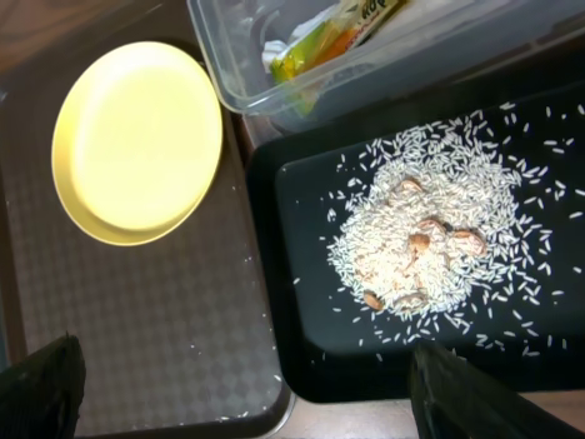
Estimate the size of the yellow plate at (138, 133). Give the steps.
Actual span ~ 18.5 cm
Edges: (136, 43), (136, 244)
Span in the image = 244 - 43 = 201 px
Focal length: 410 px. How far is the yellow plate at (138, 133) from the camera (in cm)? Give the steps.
Distance from the camera = focal length * actual span / span in the image = 410 * 18.5 / 201 = 37.7 cm
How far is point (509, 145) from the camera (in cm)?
26.9
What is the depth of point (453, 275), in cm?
27.7
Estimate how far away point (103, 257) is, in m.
0.393
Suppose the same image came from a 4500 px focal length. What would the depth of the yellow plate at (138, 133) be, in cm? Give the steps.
Distance from the camera = focal length * actual span / span in the image = 4500 * 18.5 / 201 = 414.2 cm
